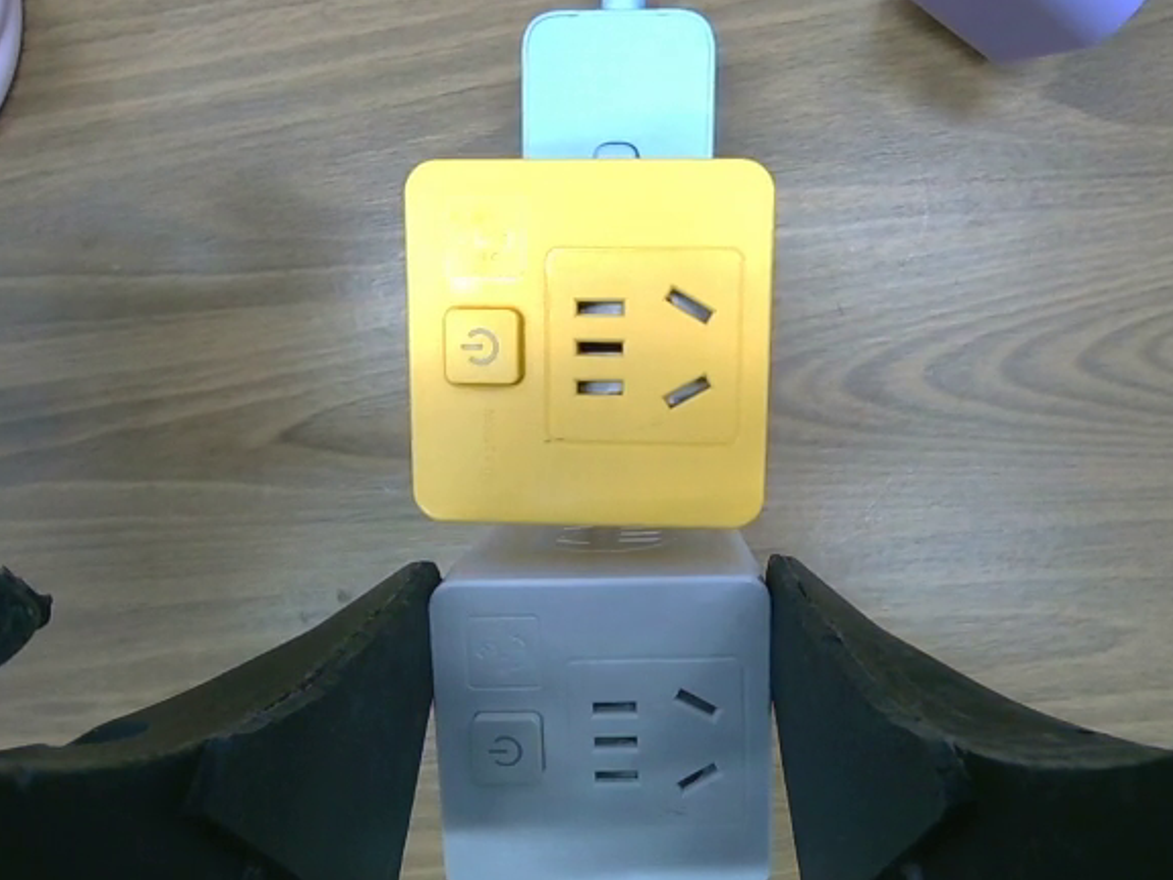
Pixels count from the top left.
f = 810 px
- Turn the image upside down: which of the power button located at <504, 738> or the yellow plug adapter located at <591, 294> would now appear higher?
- the power button
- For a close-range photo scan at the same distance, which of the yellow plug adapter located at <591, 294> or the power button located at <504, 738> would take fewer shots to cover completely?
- the power button
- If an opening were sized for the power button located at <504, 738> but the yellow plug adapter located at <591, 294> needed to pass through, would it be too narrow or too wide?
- too narrow
